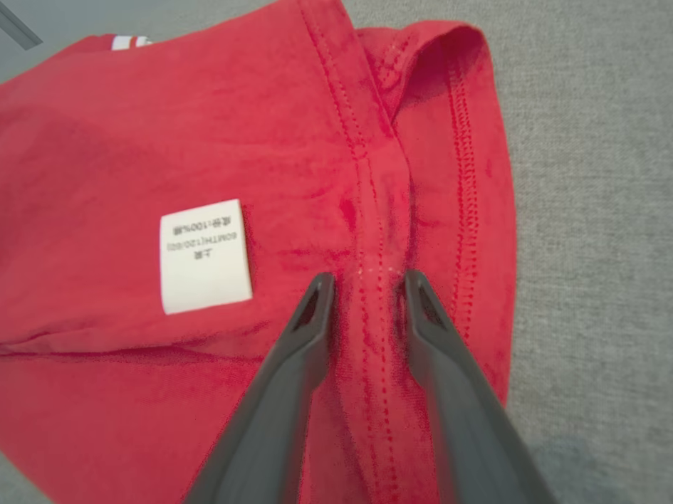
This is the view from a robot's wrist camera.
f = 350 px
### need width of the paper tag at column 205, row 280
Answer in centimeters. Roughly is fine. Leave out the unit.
3

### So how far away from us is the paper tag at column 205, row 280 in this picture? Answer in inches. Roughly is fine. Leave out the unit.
4

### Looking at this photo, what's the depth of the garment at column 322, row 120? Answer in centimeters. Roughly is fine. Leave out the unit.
13

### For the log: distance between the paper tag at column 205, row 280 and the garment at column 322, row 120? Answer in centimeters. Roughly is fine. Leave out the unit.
7

